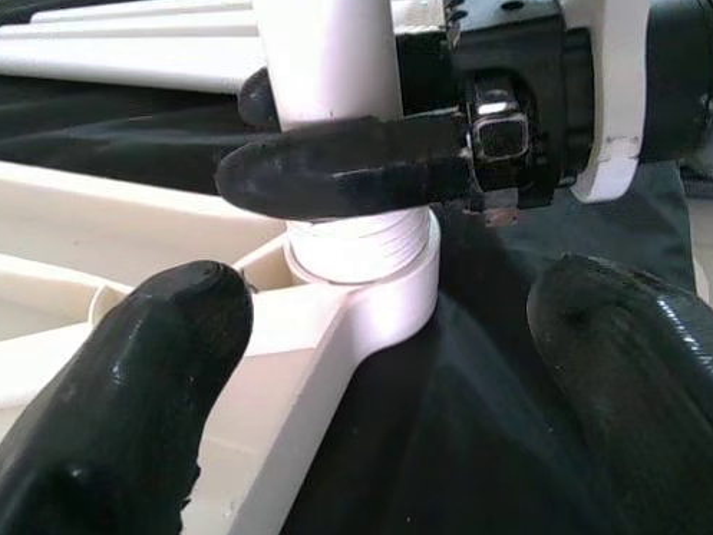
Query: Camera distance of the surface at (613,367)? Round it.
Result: Approx. 8 centimetres
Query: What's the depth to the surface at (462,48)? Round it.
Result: Approx. 15 centimetres
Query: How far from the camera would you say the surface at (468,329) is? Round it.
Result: Approx. 23 centimetres
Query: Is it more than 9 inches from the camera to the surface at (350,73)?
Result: No
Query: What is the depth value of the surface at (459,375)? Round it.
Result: Approx. 22 centimetres
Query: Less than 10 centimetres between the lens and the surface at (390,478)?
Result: No
